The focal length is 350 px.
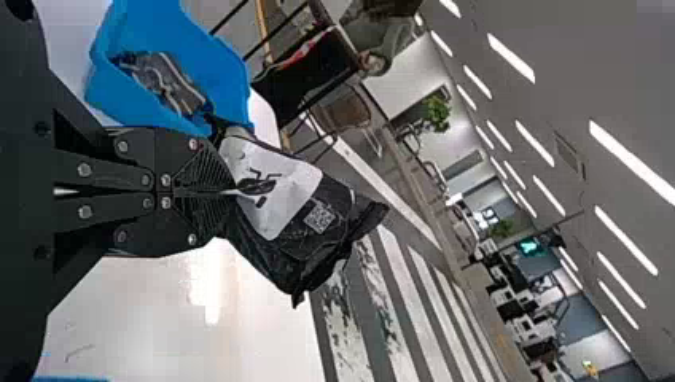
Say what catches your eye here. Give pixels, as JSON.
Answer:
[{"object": "package", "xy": [298, 215]}]

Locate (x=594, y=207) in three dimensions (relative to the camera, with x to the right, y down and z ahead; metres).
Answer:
(4.251, 0.308, 5.790)

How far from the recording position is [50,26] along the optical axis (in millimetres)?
430

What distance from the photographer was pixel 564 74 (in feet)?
13.197

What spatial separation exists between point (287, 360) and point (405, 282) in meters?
3.317

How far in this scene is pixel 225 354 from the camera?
380 millimetres

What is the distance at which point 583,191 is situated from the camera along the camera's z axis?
588.7cm

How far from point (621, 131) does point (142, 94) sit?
4.539m

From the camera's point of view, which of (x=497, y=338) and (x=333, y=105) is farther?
(x=497, y=338)

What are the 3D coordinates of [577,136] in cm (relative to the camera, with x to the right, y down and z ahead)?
(325.8, -74.4, 477.2)

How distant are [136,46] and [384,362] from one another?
7.504 ft

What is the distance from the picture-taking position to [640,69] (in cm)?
279.4

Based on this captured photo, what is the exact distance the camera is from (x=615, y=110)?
11.488ft

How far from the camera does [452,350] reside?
364.7 centimetres

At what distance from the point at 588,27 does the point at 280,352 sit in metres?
3.881

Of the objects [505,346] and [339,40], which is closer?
[339,40]

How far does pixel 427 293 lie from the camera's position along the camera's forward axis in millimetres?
4032

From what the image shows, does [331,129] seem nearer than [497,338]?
Yes
